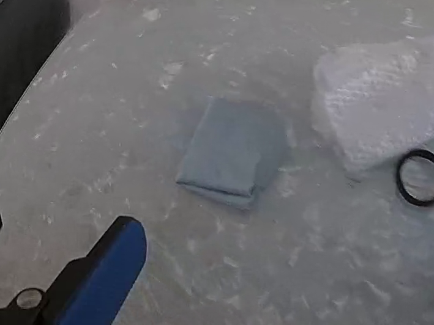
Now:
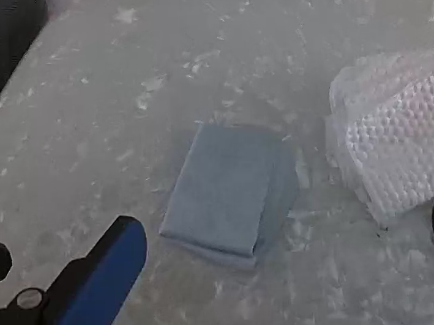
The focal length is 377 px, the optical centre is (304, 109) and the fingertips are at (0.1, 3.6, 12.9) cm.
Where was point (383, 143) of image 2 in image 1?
[354, 110]
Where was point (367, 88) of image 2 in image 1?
[342, 68]
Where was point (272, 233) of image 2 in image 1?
[265, 181]
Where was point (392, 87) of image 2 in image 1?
[361, 67]
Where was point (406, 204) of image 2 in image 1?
[372, 157]
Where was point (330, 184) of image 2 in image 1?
[314, 145]
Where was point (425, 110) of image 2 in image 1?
[389, 86]
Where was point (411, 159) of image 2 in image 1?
[376, 123]
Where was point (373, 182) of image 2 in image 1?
[346, 139]
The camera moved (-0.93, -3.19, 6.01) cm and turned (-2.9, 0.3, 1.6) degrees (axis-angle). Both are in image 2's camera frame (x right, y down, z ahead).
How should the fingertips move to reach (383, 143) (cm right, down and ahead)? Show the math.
Match in image 1: (354, 110)
Lens distortion: small
Without the rotation = (354, 110) rotated by (2.9, -0.3, -1.6) degrees = (352, 90)
Disparity in y = 90 - 143 = -53 px
Pixels from centre = 90 - 109 = -19 px
Depth = (focal length × move down - pixels from centre × move ahead) / disparity = (377 × (-3.19) - (-19) × 6.01) / (-53) = (-1202.63 - (-114.19)) / (-53) = -1088.44 / (-53) = 20.5 cm
Right of the camera = (x - centre x) × depth / focal length = (383 - 304) × 20.5 / 377 = 4.3 cm
Down from the camera = (y - centre y) × depth / focal length = (143 - 109) × 20.5 / 377 = 1.8 cm
Offset = (right, down, depth) - fingertips = (4.3, 1.8, 20.5) - (0.1, 3.6, 12.9) = (4.2, -1.8, 7.6) cm
Between the fingers? no
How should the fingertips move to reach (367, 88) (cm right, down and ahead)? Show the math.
Match in image 1: (342, 68)
Lens distortion: small
Without the rotation = (342, 68) rotated by (2.9, -0.3, -1.6) degrees = (339, 48)
Disparity in y = 48 - 88 = -40 px
Pixels from centre = 48 - 109 = -61 px
Depth = (focal length × move down - pixels from centre × move ahead) / disparity = (377 × (-3.19) - (-61) × 6.01) / (-40) = (-1202.63 - (-366.61)) / (-40) = -836.02 / (-40) = 20.9 cm
Right of the camera = (x - centre x) × depth / focal length = (367 - 304) × 20.9 / 377 = 3.5 cm
Down from the camera = (y - centre y) × depth / focal length = (88 - 109) × 20.9 / 377 = -1.2 cm
Offset = (right, down, depth) - fingertips = (3.5, -1.2, 20.9) - (0.1, 3.6, 12.9) = (3.4, -4.8, 8.0) cm
Between the fingers? no
